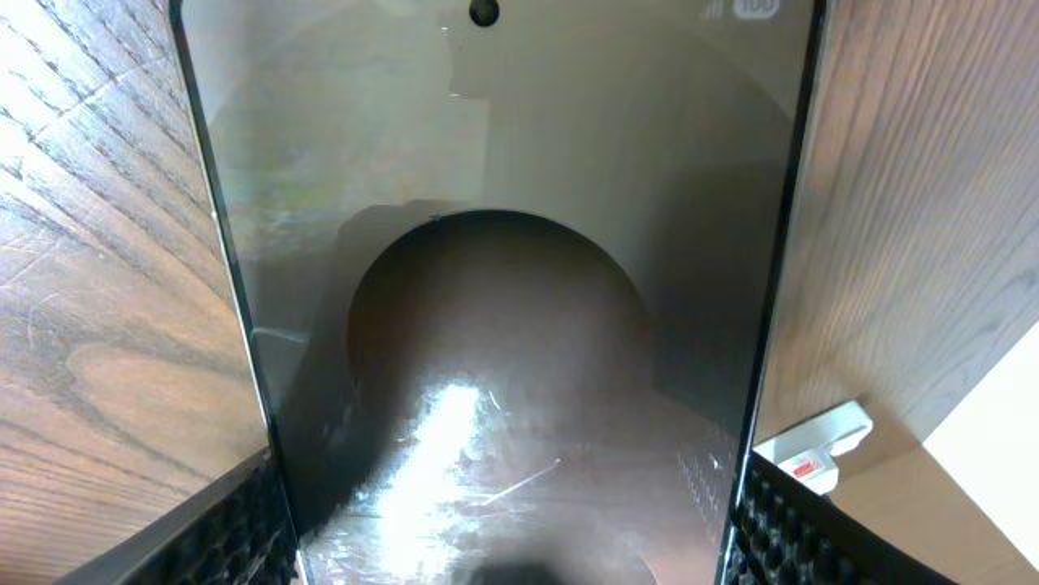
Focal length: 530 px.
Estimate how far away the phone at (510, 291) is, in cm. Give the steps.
True size: about 7.9 cm
Edges: (234, 291), (773, 291)
Apparent size = 773 - 234 = 539 px
Distance = focal length * true size / apparent size = 530 * 7.9 / 539 = 7.8 cm
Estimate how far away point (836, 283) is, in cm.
31.2
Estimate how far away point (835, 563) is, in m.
0.069
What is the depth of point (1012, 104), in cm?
23.7
